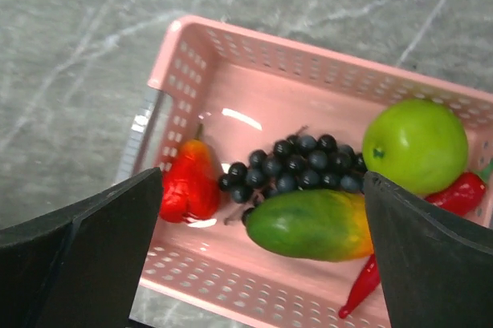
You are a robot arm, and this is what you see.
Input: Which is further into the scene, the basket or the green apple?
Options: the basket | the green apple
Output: the basket
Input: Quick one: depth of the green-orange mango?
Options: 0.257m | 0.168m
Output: 0.257m
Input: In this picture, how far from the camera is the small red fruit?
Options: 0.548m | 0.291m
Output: 0.291m
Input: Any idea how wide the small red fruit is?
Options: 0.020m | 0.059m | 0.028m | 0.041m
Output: 0.041m
